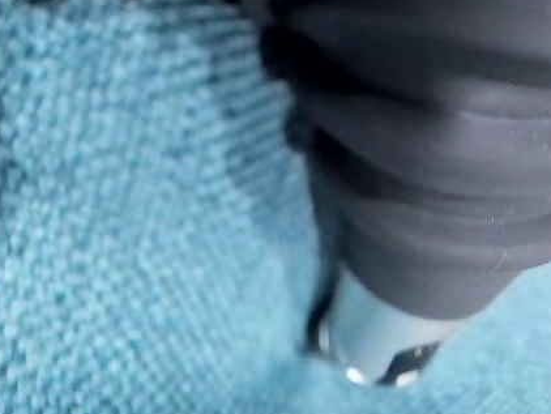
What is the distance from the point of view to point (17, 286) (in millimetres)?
69

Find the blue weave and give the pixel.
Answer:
(73,291)

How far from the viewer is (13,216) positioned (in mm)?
69

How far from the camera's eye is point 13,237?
6.9 centimetres

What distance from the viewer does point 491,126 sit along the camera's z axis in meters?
0.07

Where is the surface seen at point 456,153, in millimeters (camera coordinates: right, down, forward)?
(28, -8, 65)

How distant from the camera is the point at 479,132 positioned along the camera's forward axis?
0.07m

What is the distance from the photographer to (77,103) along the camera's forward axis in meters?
0.07

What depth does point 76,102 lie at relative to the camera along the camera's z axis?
0.240 ft

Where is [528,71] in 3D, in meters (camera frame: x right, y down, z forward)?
(0.036, -0.019, 0.061)

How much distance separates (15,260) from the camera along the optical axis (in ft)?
0.23
